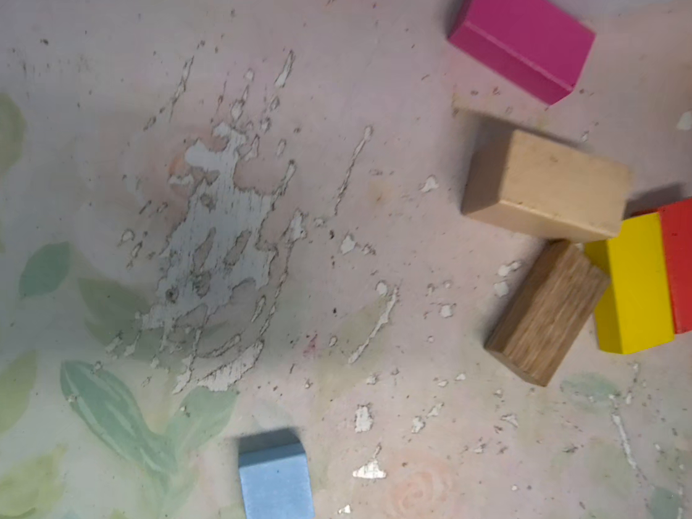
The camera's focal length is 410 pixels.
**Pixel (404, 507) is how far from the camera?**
about 7.7 in

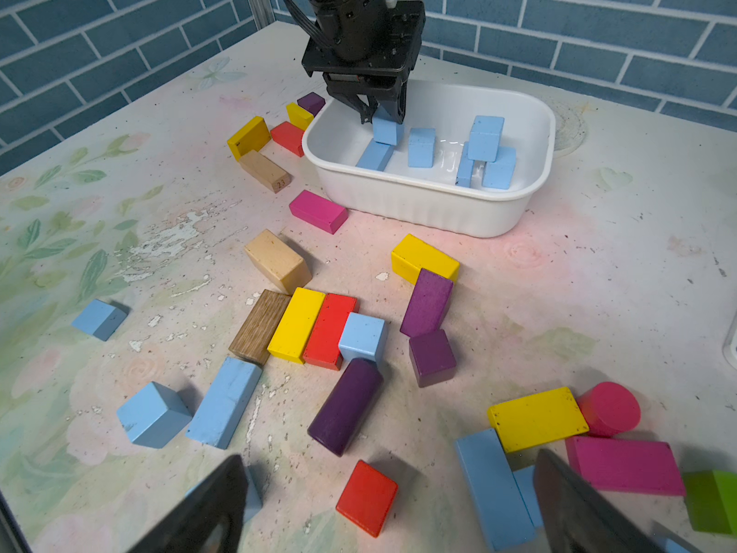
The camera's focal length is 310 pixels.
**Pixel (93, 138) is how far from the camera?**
about 19.8 in

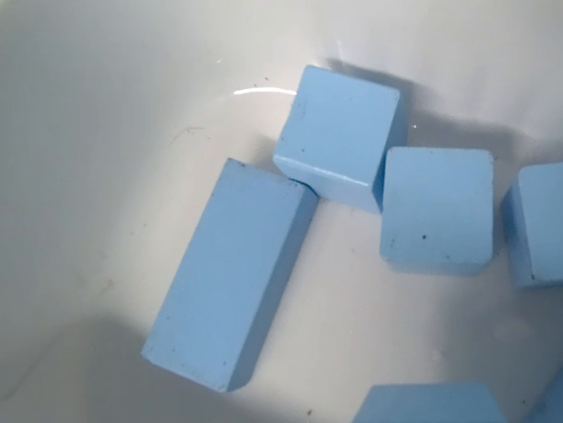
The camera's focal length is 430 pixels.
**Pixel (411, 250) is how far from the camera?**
about 4.5 in

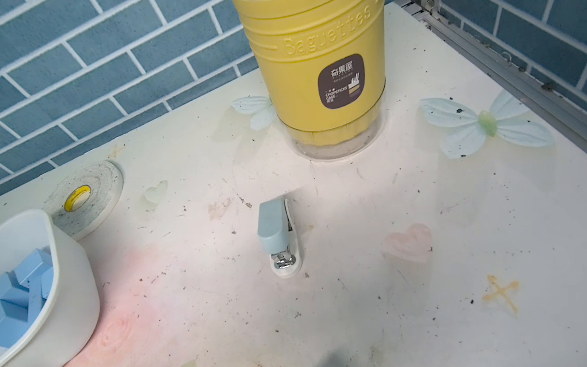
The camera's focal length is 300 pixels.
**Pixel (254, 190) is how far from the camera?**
about 13.3 in

